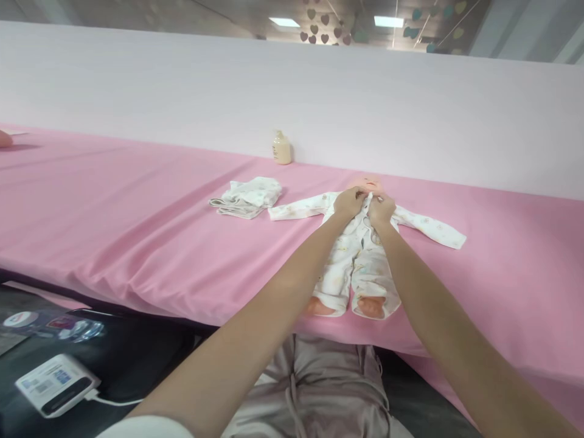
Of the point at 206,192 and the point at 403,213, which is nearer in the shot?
the point at 403,213

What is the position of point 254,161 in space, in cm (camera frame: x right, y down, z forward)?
(-15.9, -34.5, 94.3)

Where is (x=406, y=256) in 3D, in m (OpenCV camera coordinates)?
(0.177, 0.078, 0.261)

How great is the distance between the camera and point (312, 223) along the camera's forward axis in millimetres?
503

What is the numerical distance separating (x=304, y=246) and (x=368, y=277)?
125 millimetres

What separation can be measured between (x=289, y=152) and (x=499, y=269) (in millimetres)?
905

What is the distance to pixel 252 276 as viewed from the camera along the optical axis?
1.230 ft

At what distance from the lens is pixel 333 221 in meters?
0.35

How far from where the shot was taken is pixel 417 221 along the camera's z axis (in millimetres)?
417

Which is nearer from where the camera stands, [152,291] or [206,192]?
[152,291]

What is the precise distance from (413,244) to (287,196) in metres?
0.43

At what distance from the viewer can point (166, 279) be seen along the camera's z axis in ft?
1.31

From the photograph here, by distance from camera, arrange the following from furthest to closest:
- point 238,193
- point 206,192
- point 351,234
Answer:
point 206,192 → point 238,193 → point 351,234

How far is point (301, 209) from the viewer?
1.705 ft

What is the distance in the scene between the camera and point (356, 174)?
31.61 inches

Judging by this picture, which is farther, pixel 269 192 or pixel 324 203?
pixel 269 192

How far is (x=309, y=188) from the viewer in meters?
0.70

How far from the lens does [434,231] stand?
1.333 feet

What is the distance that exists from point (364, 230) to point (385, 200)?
3.95 inches

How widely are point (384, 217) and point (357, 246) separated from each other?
98 millimetres

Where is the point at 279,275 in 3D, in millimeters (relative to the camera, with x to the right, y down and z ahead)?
(-14, 92, 247)

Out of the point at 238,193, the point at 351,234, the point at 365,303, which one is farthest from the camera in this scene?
the point at 238,193

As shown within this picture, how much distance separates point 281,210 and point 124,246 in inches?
12.62
